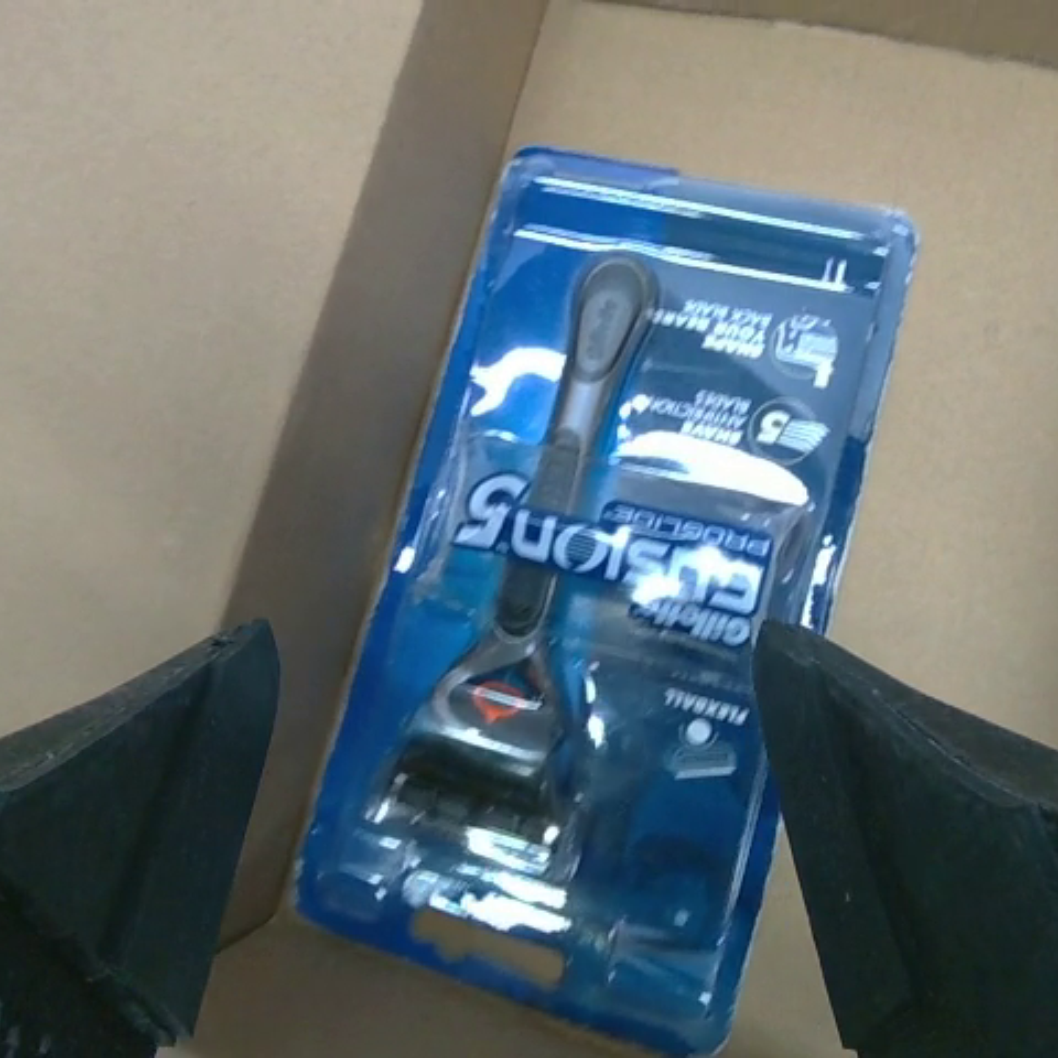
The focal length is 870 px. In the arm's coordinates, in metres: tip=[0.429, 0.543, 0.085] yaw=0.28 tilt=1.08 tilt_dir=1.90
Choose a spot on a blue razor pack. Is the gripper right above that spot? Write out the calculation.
Blue razor pack: at (545, 792)
Spot straight below the gripper: (537, 662)
Error right in the picture ≈ 0.000 m
Error up in the picture ≈ -0.028 m
Picture right, in the arm's axes = (cos(yaw), sin(yaw)) = (cos(0.28), sin(0.28)) = (0.961, 0.276)
Picture up, in the arm's axes = (-sin(yaw), cos(yaw)) = (-0.276, 0.961)
Move = error right × picture right + error up × picture up = 0.000 × (0.961, 0.276) + (-0.028) × (-0.276, 0.961) = (0.008, -0.027) m
Target = tip + move = (0.429, 0.543) + (0.008, -0.027) = (0.437, 0.516) m
Distance to move = √(0.008² + (-0.027)²) = 0.028 m
Lined up (within 0.02 m)? 0.028 ≥ 0.02, so no
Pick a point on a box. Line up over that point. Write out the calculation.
Box: at (128, 298)
Spot straight below the gripper: (537, 662)
Error right in the picture ≈ -0.072 m
Error up in the picture ≈ 0.068 m
Picture right, in the arm's axes = (cos(yaw), sin(yaw)) = (cos(0.28), sin(0.28)) = (0.961, 0.276)
Picture up, in the arm's axes = (-sin(yaw), cos(yaw)) = (-0.276, 0.961)
Move = error right × picture right + error up × picture up = -0.072 × (0.961, 0.276) + 0.068 × (-0.276, 0.961) = (-0.088, 0.045) m
Target = tip + move = (0.429, 0.543) + (-0.088, 0.045) = (0.341, 0.588) m
Distance to move = √((-0.088)² + 0.045²) = 0.099 m
Lined up already (within 0.02 m)? 0.099 ≥ 0.02, so no
